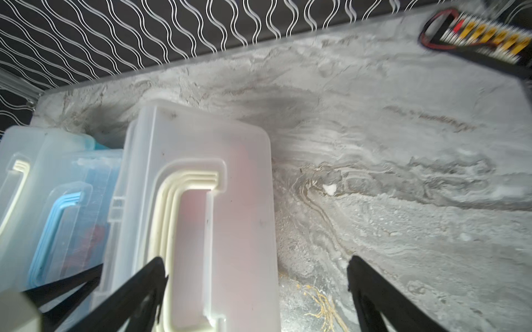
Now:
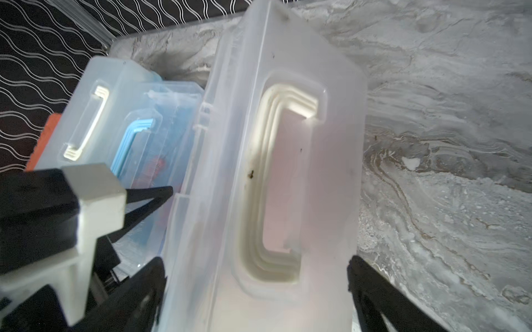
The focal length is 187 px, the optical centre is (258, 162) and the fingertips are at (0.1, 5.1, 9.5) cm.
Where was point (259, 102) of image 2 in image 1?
[153, 200]
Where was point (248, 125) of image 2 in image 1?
[141, 228]
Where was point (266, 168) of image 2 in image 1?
[168, 253]
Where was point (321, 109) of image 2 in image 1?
[221, 180]
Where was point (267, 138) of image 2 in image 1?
[166, 227]
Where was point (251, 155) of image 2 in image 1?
[150, 250]
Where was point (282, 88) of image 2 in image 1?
[177, 176]
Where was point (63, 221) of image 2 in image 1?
out of view
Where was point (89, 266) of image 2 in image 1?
out of view
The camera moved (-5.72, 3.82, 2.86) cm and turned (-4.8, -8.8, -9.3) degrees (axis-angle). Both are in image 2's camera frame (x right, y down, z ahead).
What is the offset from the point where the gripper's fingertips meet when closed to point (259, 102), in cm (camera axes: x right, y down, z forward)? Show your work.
Same point in image 1: (153, 200)
Lens distortion: small
Corrected for the turn = (153, 200) rotated by (4.8, 8.8, 9.3) degrees = (186, 168)
Disparity in x = 186 − 259 = -73 px
Pixels from centre = 186 − 258 = -72 px
Depth = (focal length × move right − pixels from centre × move ahead) / disparity = (187 × (-5.72) − (-72) × 2.86) / (-73) = (-1069.64 − (-205.92)) / (-73) = -863.72 / (-73) = 11.8 cm
Right of the camera ≈ 0.1 cm
Down from the camera ≈ -3.6 cm
From the fingertips = (right, down, depth) − fingertips = (0.1, -3.6, 11.8) − (0.1, 5.1, 9.5) = (0.0, -8.7, 2.3) cm
Between the fingers? no
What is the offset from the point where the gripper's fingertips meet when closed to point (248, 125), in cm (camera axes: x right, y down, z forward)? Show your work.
Same point in image 1: (141, 228)
Lens distortion: small
Corrected for the turn = (141, 228) rotated by (4.8, 8.8, 9.3) degrees = (173, 191)
Disparity in x = 173 − 248 = -75 px
Pixels from centre = 173 − 258 = -85 px
Depth = (focal length × move right − pixels from centre × move ahead) / disparity = (187 × (-5.72) − (-85) × 2.86) / (-75) = (-1069.64 − (-243.1)) / (-75) = -826.54 / (-75) = 11.0 cm
Right of the camera = (x − centre x) × depth / focal length = (248 − 258) × 11.0 / 187 = -0.6 cm
Down from the camera = (y − centre y) × depth / focal length = (125 − 162) × 11.0 / 187 = -2.2 cm
From the fingertips = (right, down, depth) − fingertips = (-0.6, -2.2, 11.0) − (0.1, 5.1, 9.5) = (-0.7, -7.3, 1.5) cm
Between the fingers? no
